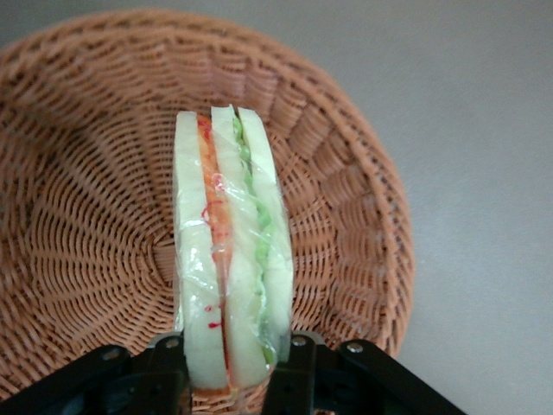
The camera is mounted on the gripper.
Depth of the basket at column 96, row 217 from the viewer? 22.9cm.
Of the two, point column 212, row 192 and point column 231, row 29, which one is farther back? Point column 231, row 29.
What is the depth value of the sandwich at column 229, row 251? 11.5cm.
what depth is point column 128, row 94 at 20.9cm.
Is point column 390, row 62 nearer the camera than point column 218, row 21, or is it the reverse? Point column 218, row 21.
